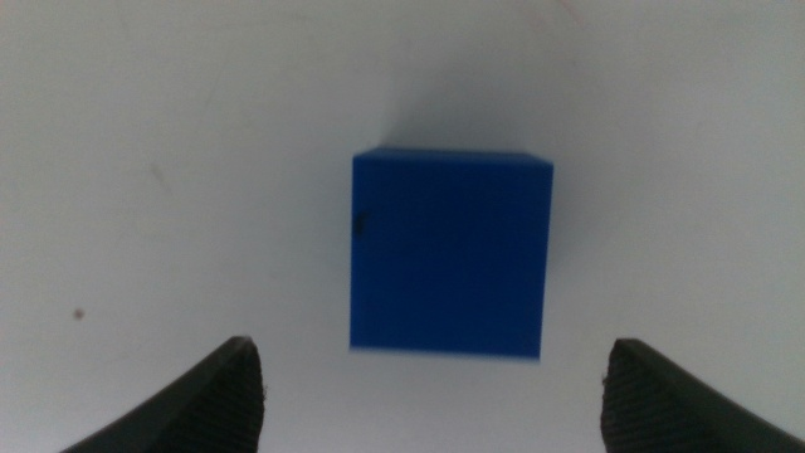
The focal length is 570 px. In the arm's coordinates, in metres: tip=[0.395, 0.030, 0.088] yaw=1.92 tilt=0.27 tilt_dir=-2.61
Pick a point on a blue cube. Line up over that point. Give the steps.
Blue cube: pixel (450, 206)
Spot straight below the gripper: (429, 341)
Offset right in the picture ≈ 0.004 m
Offset up in the picture ≈ 0.036 m
Picture right, in the arm's axes = (cos(yaw), sin(yaw)) = (cos(1.92), sin(1.92)) = (-0.342, 0.940)
Picture up, in the arm's axes = (-sin(yaw), cos(yaw)) = (-0.940, -0.342)
Move = offset right × picture right + offset up × picture up = 0.004 × (-0.342, 0.940) + 0.036 × (-0.940, -0.342) = (-0.035, -0.009) m
New position = tip + move = (0.395, 0.030) + (-0.035, -0.009) = (0.360, 0.021) m
Length of the move = √((-0.035)² + (-0.009)²) = 0.036 m
Already lined up (within 0.02 m)? 0.036 ≥ 0.02, so no
